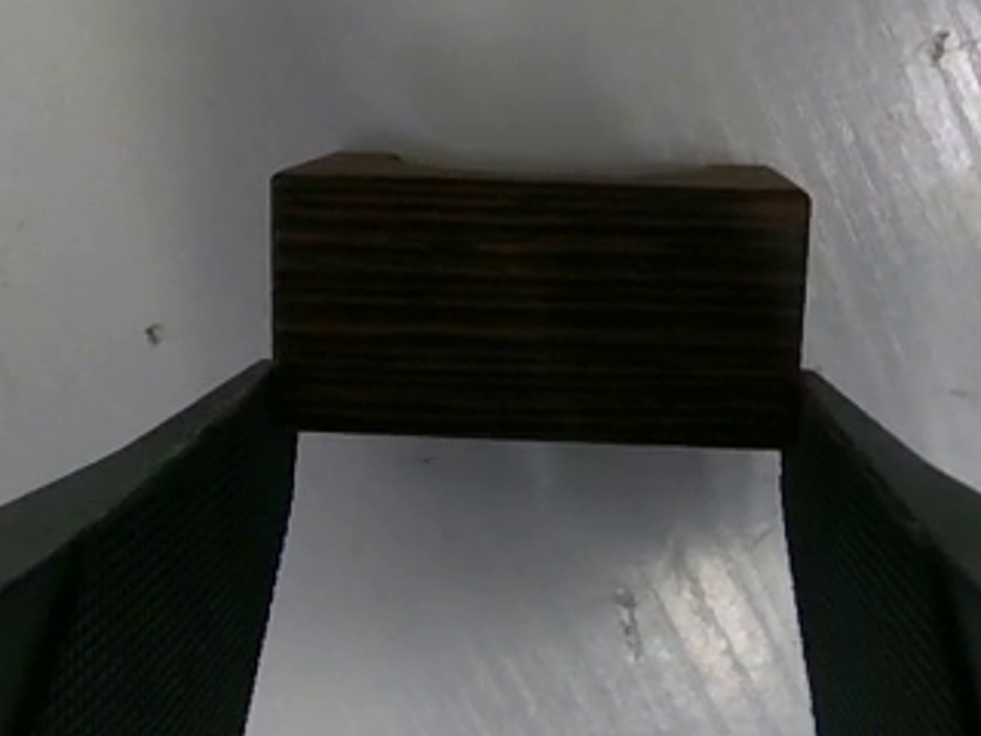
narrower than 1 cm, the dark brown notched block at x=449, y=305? Nope.
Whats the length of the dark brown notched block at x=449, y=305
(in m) ~0.058 m.
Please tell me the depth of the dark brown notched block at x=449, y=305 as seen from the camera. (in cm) ~13.3 cm.
